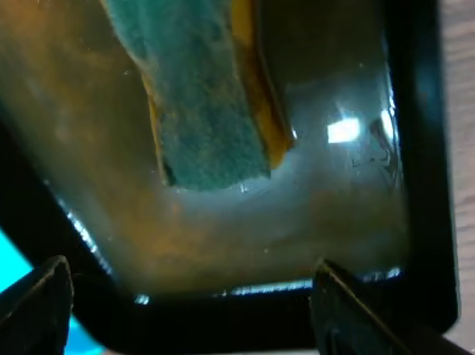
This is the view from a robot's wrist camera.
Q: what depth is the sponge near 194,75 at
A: Approximately 14.7 centimeters.
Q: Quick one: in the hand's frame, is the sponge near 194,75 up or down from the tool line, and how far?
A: Nudge it 3.0 centimeters up.
